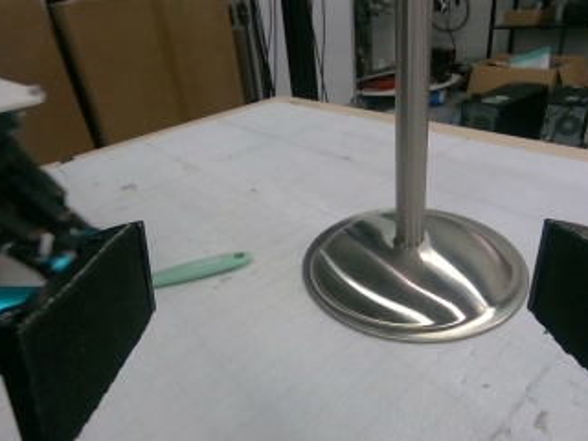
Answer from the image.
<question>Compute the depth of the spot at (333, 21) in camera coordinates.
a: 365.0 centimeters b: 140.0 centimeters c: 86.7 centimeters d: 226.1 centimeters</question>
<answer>d</answer>
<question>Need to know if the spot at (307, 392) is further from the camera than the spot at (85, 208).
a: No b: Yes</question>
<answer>a</answer>
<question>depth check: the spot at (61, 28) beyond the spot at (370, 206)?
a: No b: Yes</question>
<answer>b</answer>
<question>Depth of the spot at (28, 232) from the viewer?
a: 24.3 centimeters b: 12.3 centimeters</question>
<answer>a</answer>
